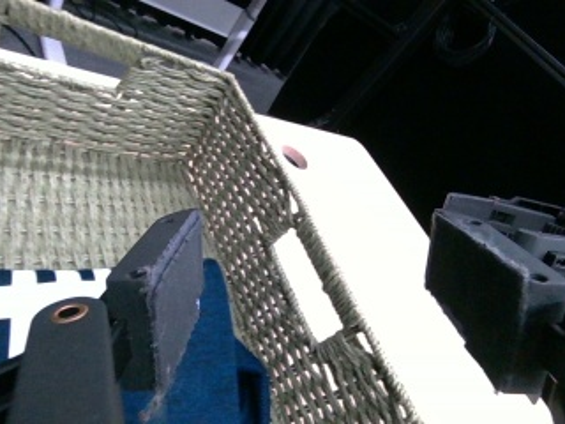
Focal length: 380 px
Looking through the camera, the cloth seen at x=218, y=371 is about 24.1 cm away.
Looking through the camera, pixel x=385, y=103 is about 176.4 cm away.
Looking through the camera, pixel x=225, y=195 is about 34.3 cm away.
Looking through the camera, pixel x=438, y=82 is about 160.2 cm away.
